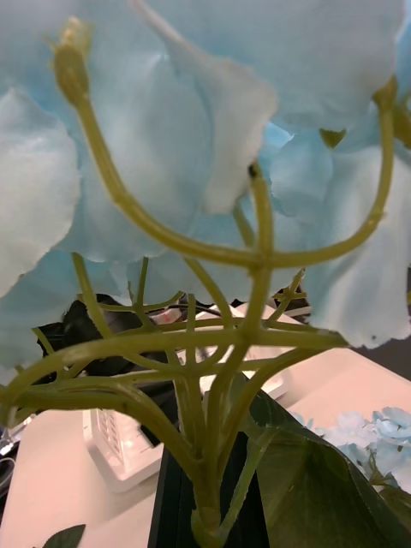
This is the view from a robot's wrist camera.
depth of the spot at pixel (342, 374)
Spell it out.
Sixty-four centimetres.
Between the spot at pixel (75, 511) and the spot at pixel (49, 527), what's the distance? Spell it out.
Five centimetres.
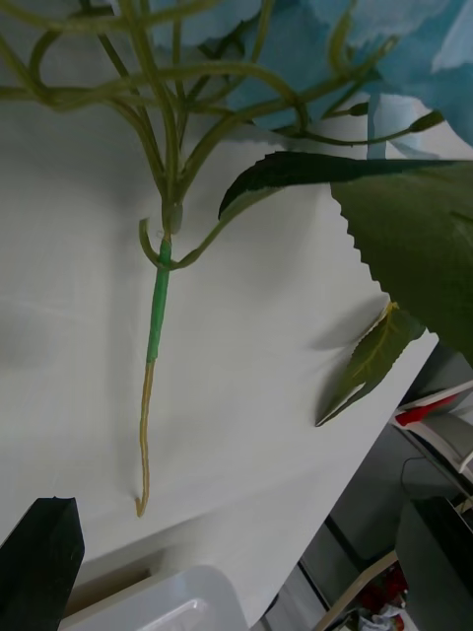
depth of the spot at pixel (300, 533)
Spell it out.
Forty-two centimetres.
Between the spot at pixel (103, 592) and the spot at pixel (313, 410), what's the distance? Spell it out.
Nineteen centimetres.
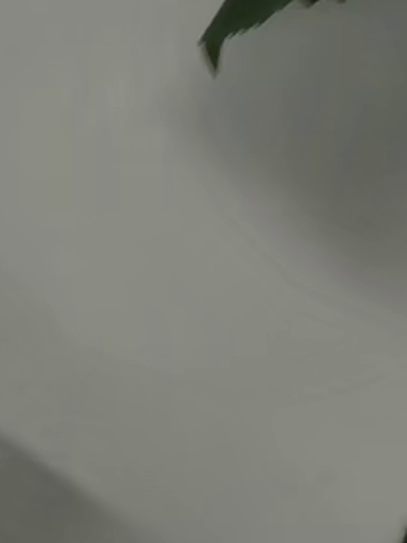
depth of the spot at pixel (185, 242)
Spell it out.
Twenty-two centimetres.
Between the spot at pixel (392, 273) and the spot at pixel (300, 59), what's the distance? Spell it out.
Seven centimetres.
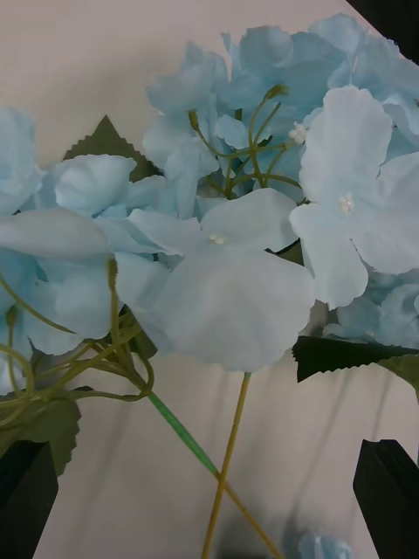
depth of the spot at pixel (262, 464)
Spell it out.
Twenty-three centimetres.
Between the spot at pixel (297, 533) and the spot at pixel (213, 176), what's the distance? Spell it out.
Twenty-six centimetres.
